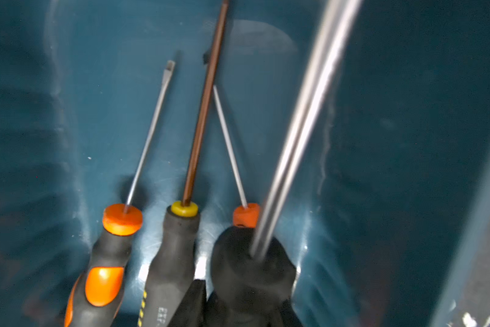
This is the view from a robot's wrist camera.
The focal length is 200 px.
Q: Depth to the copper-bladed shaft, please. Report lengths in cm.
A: 9
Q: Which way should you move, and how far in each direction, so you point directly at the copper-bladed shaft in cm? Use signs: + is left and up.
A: +1, +10
